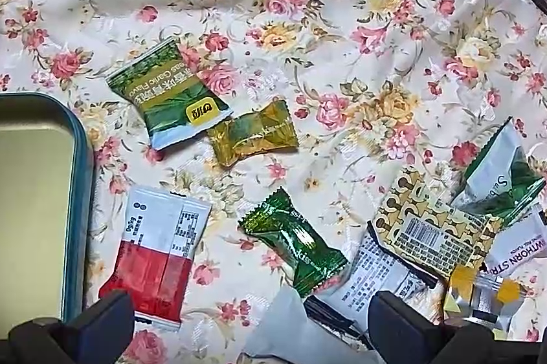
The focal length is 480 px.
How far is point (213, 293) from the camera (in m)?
0.258
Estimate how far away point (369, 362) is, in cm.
23.9
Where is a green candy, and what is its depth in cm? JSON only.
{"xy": [296, 247], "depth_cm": 25.4}
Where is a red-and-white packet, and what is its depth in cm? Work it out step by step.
Position in the image: (160, 254)
Edges: (120, 243), (191, 264)
Apparent span = sqrt((191 - 120)**2 + (264 - 243)**2) = 74 px
Physical span ~ 4.0 cm
Depth = focal length * physical span / apparent span = 480 * 4.0 / 74 = 25.9 cm
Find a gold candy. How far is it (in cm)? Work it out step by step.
Position in the image: (254, 135)
Edges: (213, 152), (292, 122)
Apparent span = sqrt((292 - 213)**2 + (152 - 122)**2) = 85 px
Physical span ~ 5.0 cm
Depth = focal length * physical span / apparent span = 480 * 5.0 / 85 = 28.2 cm
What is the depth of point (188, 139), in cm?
29.1
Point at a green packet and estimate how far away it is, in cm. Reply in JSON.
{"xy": [173, 98], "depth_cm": 28.5}
